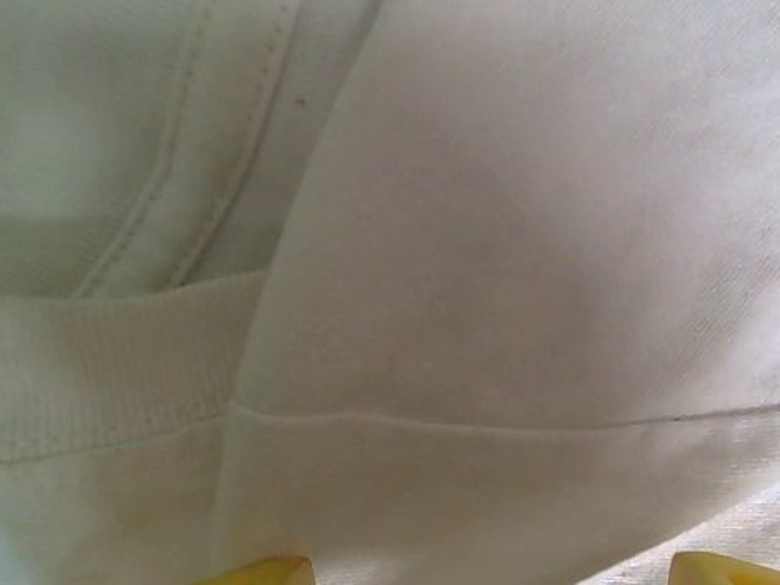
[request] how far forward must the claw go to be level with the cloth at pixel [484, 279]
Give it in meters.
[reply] About 0.023 meters.
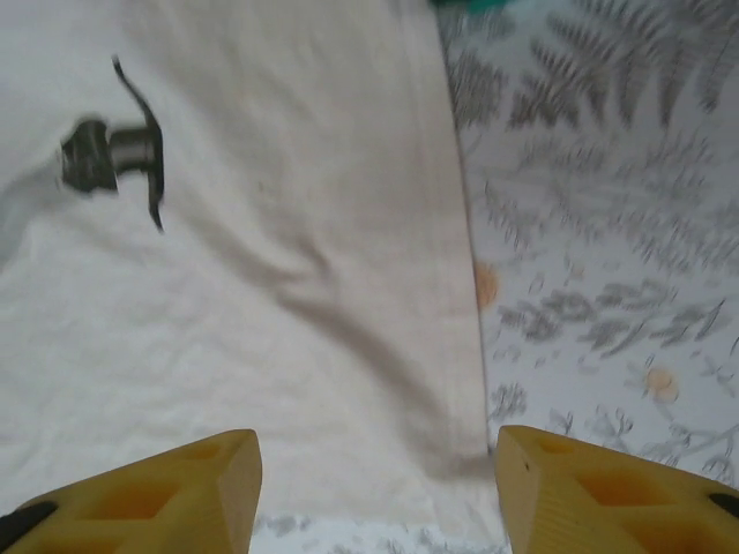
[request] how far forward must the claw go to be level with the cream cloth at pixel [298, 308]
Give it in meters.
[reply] About 0.173 meters.
